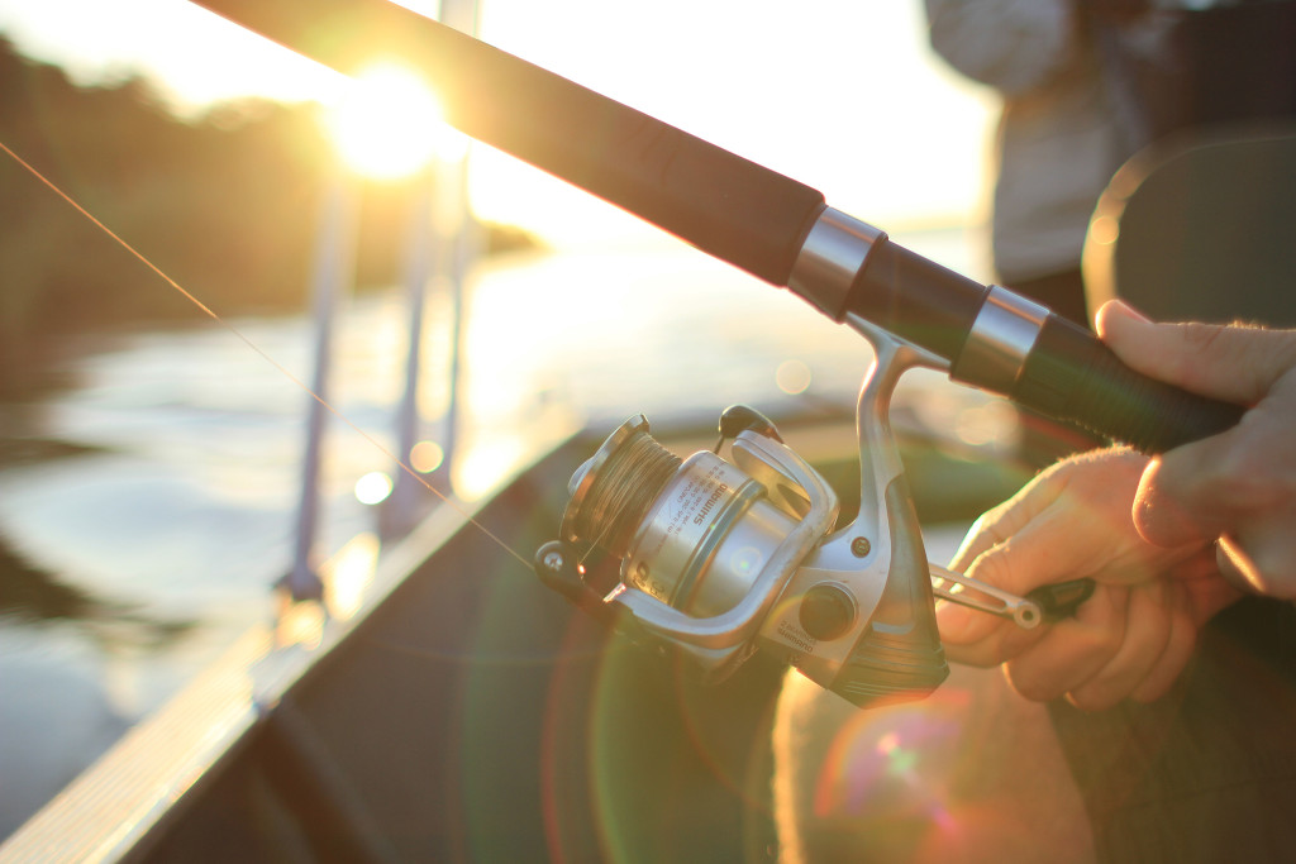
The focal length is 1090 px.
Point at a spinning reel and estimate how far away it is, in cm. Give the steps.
Position in the image: (772, 552)
Edges: (562, 518), (1084, 598)
Size in pixels = √((1084 − 562)² + (598 − 518)²) = 528 px
Real size ≈ 14.5 cm
Depth = focal length × real size / size in pixels = 1090 × 14.5 / 528 = 29.9 cm
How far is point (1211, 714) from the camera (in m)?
0.36
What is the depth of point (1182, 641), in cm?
36.5
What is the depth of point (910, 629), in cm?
29.8
